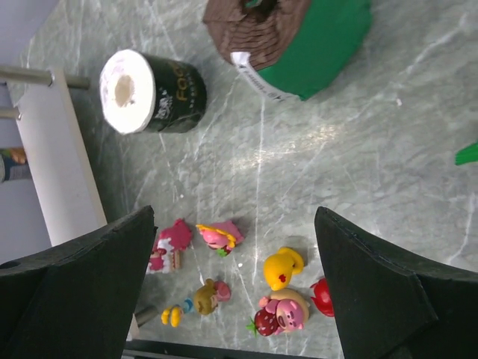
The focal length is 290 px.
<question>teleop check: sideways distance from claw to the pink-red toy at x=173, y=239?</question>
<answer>0.101 m to the left</answer>
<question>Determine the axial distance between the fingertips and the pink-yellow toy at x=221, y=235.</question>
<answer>0.103 m</answer>
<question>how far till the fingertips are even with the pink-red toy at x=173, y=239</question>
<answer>0.126 m</answer>
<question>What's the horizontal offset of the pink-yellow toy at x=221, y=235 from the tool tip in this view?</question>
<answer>0.025 m to the left</answer>
